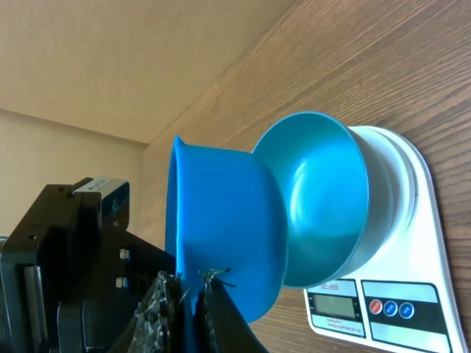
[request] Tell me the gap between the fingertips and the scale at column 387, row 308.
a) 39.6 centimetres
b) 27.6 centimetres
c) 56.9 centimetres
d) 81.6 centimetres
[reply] b)
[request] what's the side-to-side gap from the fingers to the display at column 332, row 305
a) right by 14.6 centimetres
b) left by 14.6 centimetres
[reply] a)
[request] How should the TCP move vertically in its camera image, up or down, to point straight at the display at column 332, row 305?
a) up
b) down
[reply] b)
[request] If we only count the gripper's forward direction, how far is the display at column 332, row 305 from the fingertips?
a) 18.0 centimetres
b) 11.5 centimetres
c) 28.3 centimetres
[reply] a)
